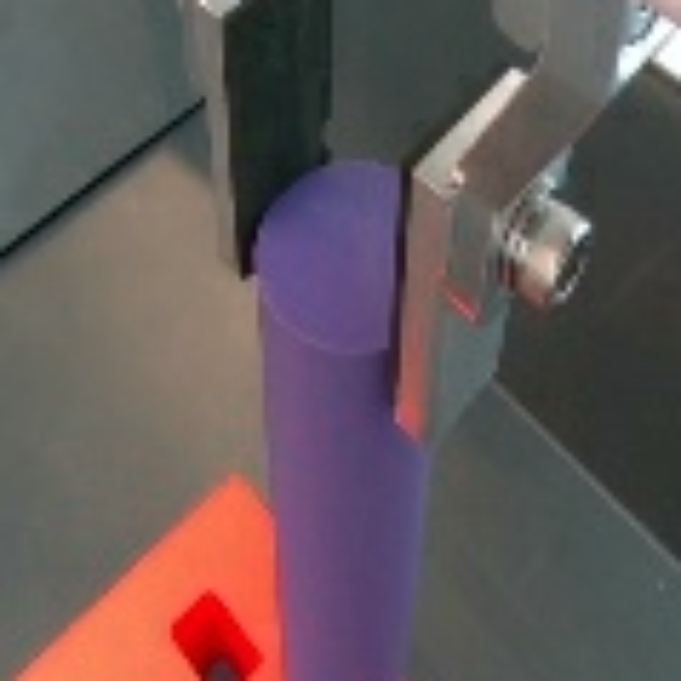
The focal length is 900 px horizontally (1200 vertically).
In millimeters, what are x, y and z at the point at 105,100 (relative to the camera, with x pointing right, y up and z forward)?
(-148, 112, 573)

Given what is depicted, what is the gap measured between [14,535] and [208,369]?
0.12 m

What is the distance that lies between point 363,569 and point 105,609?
0.735 ft

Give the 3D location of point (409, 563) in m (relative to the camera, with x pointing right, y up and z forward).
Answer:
(0.014, -0.035, 0.184)

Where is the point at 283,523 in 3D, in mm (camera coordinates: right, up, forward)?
(-12, -28, 178)

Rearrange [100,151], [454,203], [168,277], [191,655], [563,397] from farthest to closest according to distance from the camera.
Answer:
[100,151], [168,277], [563,397], [191,655], [454,203]

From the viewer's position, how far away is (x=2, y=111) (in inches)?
21.21

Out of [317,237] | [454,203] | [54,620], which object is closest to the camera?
[454,203]

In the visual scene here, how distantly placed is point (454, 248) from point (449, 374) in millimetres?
18

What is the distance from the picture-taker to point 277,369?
150mm

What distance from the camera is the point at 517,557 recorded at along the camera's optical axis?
1.450ft

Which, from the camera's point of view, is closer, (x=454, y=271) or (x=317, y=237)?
(x=454, y=271)

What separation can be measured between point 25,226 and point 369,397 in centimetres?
44.6

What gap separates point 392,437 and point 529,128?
0.05 metres

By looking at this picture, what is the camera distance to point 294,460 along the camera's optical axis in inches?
6.31

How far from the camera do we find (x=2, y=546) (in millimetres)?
438

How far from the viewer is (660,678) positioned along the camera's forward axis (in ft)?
1.35

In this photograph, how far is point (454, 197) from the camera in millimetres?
118

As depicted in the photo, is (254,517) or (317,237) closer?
(317,237)

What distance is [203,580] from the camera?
1.231ft

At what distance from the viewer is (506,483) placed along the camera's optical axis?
464 millimetres

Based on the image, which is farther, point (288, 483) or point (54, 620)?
point (54, 620)
